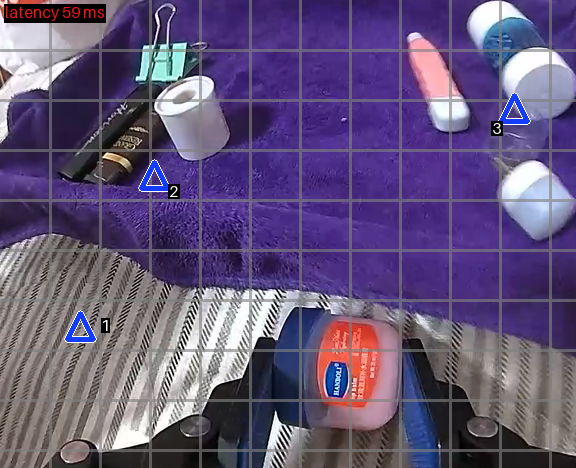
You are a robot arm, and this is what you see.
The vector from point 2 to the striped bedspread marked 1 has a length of 3.2 inches.
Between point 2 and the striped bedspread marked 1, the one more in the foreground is the striped bedspread marked 1.
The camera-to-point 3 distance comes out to 6.5 inches.
